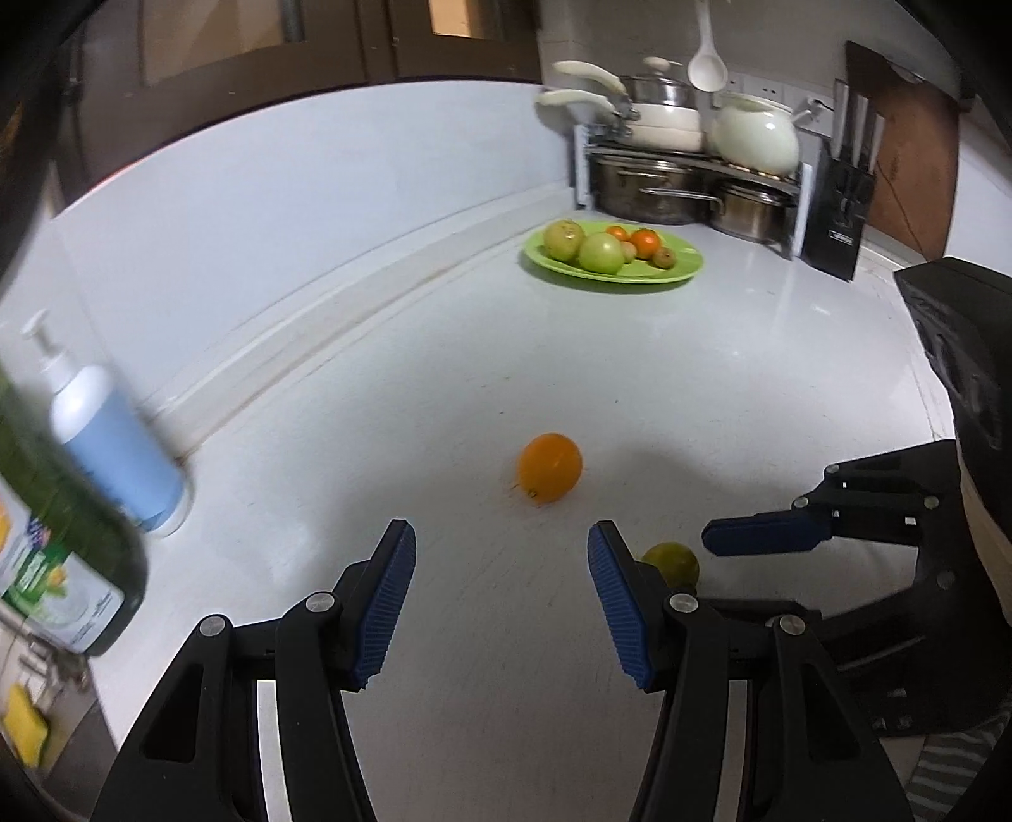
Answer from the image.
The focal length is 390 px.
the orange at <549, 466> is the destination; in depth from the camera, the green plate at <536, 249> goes closer
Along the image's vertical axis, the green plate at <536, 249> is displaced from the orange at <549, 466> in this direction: up.
